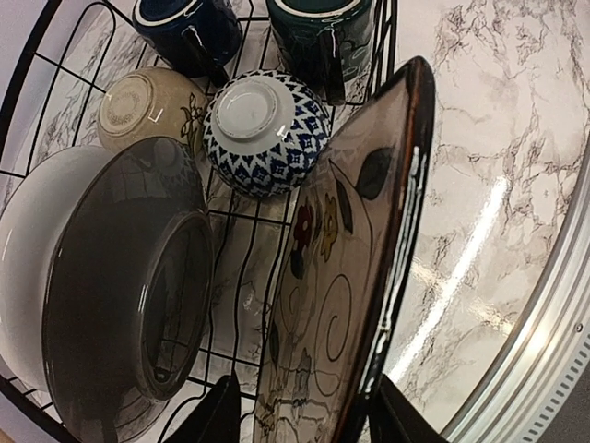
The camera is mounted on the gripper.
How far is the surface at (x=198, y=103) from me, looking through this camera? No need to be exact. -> Its depth is about 257 millimetres.
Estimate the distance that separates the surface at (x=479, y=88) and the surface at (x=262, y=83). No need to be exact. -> 229 millimetres
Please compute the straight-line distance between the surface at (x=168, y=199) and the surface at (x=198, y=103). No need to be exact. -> ~138 millimetres
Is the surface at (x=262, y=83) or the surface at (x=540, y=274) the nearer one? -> It looks like the surface at (x=262, y=83) is nearer.
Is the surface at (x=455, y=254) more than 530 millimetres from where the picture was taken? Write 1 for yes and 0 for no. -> 0
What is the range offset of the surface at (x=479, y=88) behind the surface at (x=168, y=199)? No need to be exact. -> Roughly 111 millimetres farther from the camera.
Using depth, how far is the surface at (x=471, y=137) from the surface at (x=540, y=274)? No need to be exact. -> approx 159 millimetres
